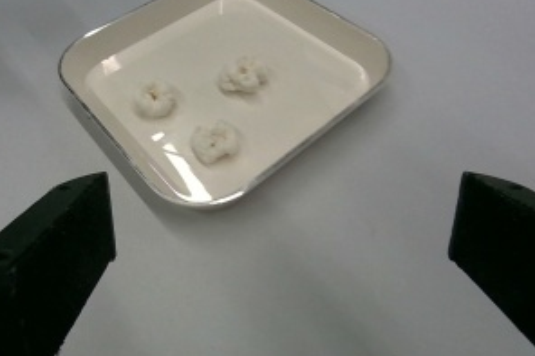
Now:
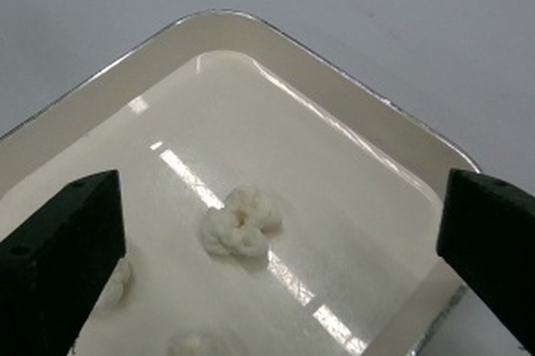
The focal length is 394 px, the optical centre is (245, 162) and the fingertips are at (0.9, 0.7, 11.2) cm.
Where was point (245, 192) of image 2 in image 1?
[246, 57]
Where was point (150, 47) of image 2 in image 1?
out of view
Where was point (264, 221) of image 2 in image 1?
[258, 71]
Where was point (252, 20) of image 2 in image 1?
out of view
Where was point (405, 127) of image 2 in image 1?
[344, 28]
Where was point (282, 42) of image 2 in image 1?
out of view
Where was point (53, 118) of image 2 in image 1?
[123, 25]
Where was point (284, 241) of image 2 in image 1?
[269, 88]
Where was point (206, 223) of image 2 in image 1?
[223, 72]
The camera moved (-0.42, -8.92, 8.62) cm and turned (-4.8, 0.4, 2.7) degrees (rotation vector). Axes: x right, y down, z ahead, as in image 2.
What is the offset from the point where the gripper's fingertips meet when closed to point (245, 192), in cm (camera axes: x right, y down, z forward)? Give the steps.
Match in image 1: (246, 57)
Lens distortion: small
Corrected for the turn = (246, 57) rotated by (4.8, -0.4, -2.7) degrees = (237, 21)
Disparity in y = 21 − 192 = -171 px
Pixels from centre = 21 − 162 = -141 px
Depth = (focal length × move down − pixels from centre × move ahead) / disparity = (394 × (-8.92) − (-141) × 8.62) / (-171) = (-3514.48 − (-1215.42)) / (-171) = -2299.06 / (-171) = 13.4 cm
Right of the camera = (x − centre x) × depth / focal length = (245 − 245) × 13.4 / 394 = 0.0 cm
Down from the camera = (y − centre y) × depth / focal length = (192 − 162) × 13.4 / 394 = 1.0 cm
From the fingertips = (right, down, depth) − fingertips = (0.0, 1.0, 13.4) − (0.9, 0.7, 11.2) = (-0.9, 0.3, 2.2) cm
Between the fingers? no
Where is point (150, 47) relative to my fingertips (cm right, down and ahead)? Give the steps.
Match in image 1: out of view, so can't triangulate
Estimated depth ≈ 17.0 cm
Right of the camera = (x − centre x) × depth / focal length = (150 − 245) × 17.0 / 394 = -4.1 cm
Down from the camera = (y − centre y) × depth / focal length = (47 − 162) × 17.0 / 394 = -5.0 cm
From the fingertips = (right, down, depth) − fingertips = (-4.1, -5.0, 17.0) − (0.9, 0.7, 11.2) = (-5.0, -5.7, 5.8) cm
Between the fingers? no
